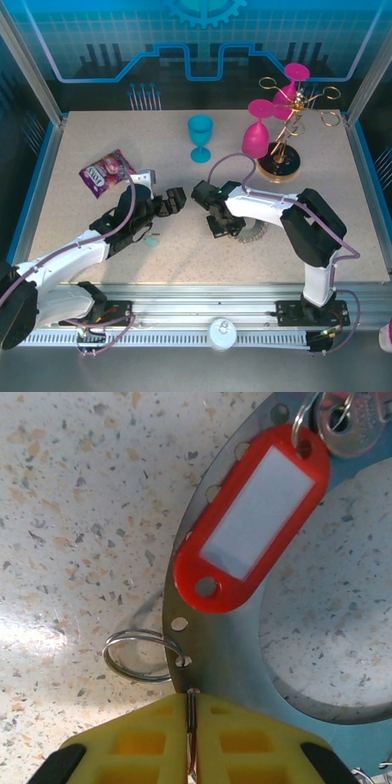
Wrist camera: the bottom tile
The silver key seen at (349, 431) — left of the gripper or not? Nope
The red tag seen at (251, 522) — left of the gripper or not? Nope
What's the z-distance of the silver key seen at (349, 431) from the camera? Tell me briefly. That's 7.8 cm.
